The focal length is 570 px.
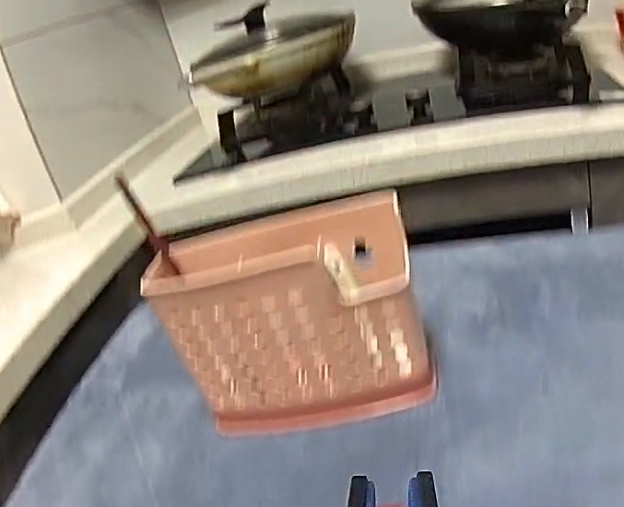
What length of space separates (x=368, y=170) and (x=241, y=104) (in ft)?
1.347

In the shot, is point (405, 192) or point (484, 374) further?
point (405, 192)

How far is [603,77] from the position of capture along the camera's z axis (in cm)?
85.1

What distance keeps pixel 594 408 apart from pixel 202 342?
287mm

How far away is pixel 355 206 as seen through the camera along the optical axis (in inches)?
16.20

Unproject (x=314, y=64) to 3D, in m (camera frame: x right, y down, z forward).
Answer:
(-0.003, -0.335, 0.972)

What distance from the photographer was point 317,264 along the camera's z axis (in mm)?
365

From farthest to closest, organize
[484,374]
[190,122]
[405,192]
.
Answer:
[190,122]
[405,192]
[484,374]

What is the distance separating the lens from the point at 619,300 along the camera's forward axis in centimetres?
44.3

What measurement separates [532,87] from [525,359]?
606mm

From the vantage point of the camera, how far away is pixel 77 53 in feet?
3.269

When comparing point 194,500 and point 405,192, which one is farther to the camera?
point 405,192

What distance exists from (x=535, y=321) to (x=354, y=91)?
84.5cm

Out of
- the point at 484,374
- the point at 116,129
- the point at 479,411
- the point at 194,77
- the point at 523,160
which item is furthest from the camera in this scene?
the point at 116,129

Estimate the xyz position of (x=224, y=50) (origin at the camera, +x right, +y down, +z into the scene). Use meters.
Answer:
(-0.170, -0.383, 1.020)

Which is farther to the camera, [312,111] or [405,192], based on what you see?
[312,111]

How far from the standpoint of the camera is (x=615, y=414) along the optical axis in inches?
13.48

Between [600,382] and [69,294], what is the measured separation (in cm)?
63.7

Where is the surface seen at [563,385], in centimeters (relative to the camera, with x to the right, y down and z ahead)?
(18.4, 9.4, 38.2)

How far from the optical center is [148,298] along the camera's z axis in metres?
0.405

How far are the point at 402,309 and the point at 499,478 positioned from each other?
0.432ft

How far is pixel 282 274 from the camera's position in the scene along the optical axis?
1.222 feet

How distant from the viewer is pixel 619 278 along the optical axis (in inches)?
18.52
